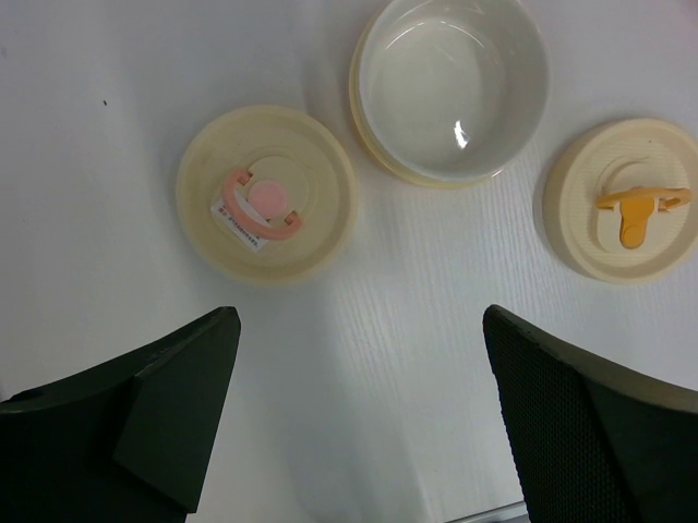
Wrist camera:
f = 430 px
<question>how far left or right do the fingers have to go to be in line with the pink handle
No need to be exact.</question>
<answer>7 cm left</answer>
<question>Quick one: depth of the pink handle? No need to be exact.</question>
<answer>27 cm</answer>
